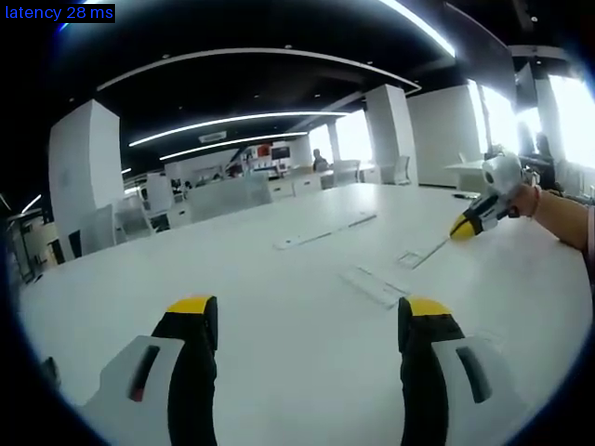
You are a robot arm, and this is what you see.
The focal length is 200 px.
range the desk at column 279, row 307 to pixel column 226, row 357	0.3 feet.
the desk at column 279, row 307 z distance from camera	0.8 feet.
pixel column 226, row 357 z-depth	0.5 feet.
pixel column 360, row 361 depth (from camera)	0.5 feet.
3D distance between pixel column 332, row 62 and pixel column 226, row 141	11.0 feet.
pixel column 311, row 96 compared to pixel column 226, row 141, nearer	Pixel column 311, row 96.
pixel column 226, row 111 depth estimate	11.6 feet.
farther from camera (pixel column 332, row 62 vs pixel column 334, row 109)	Pixel column 334, row 109.
